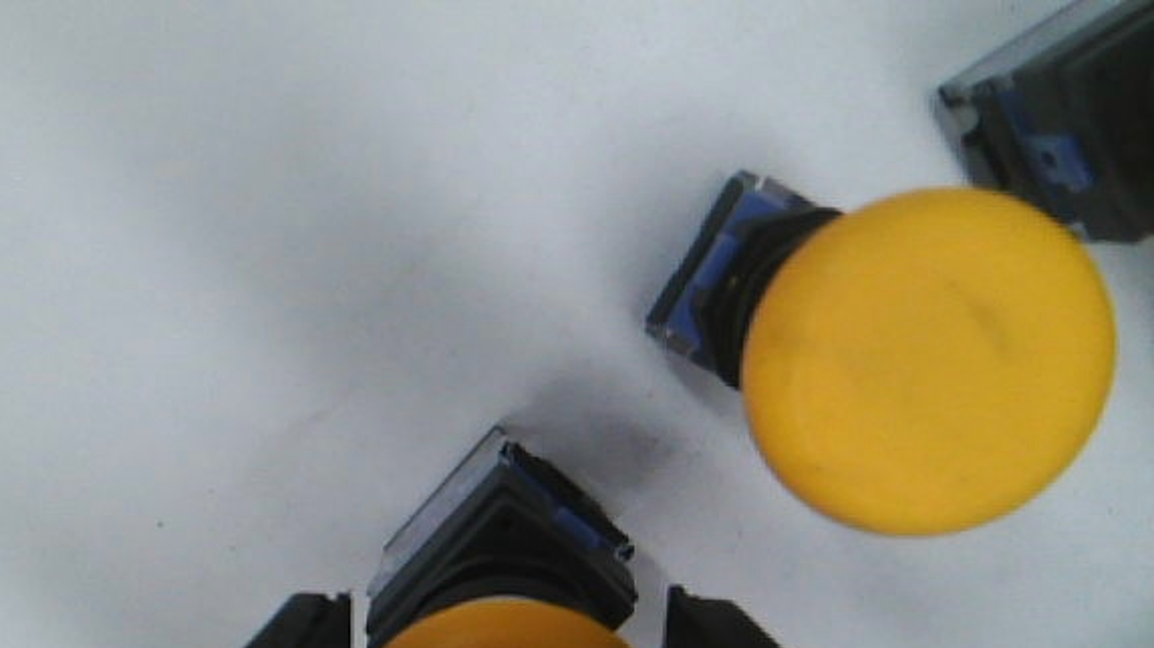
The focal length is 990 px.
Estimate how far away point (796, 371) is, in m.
0.103
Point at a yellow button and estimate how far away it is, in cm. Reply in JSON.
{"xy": [927, 357], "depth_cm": 10.2}
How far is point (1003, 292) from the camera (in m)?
0.101
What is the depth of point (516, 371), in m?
0.176
